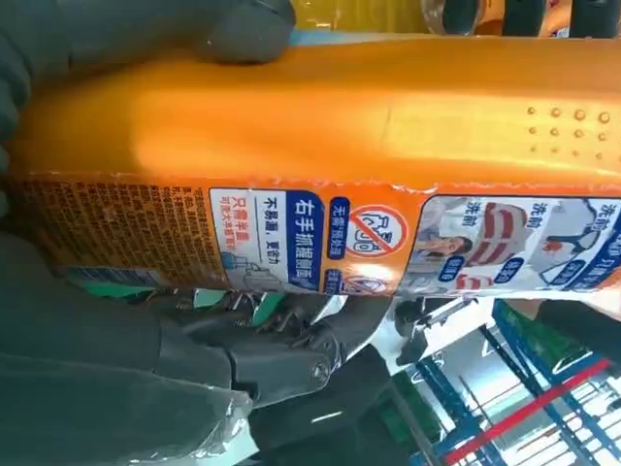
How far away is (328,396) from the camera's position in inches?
32.44

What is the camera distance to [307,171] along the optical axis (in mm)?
93

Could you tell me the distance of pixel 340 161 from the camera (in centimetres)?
9.2

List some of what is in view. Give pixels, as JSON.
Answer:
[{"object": "labelled bottle", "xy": [367, 116]}]

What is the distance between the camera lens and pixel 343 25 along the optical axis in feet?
1.216
